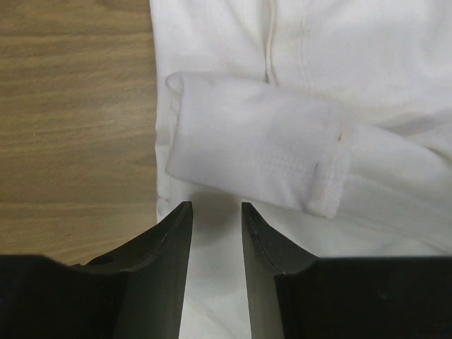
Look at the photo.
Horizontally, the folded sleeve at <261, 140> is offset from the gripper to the right.
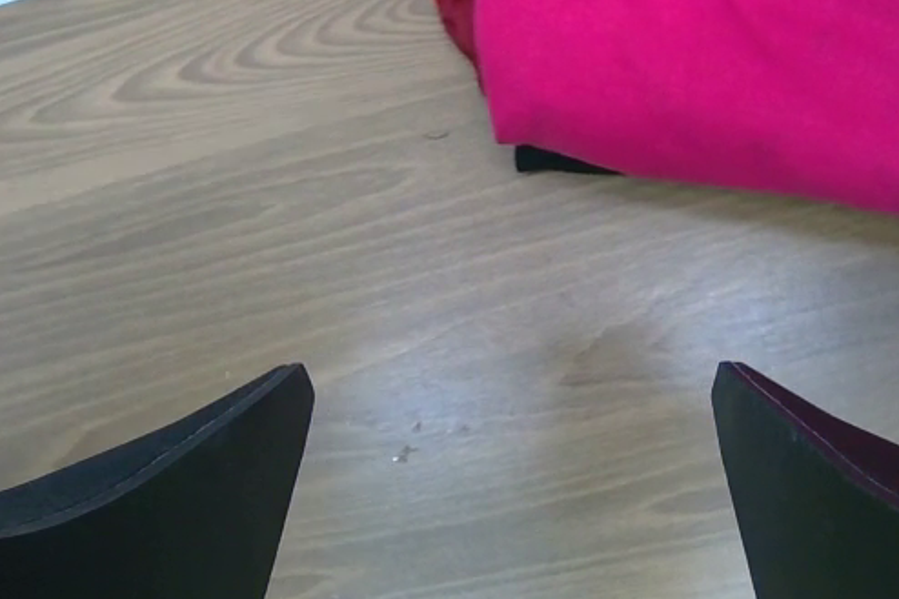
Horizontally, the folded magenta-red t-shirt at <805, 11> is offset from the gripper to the right.
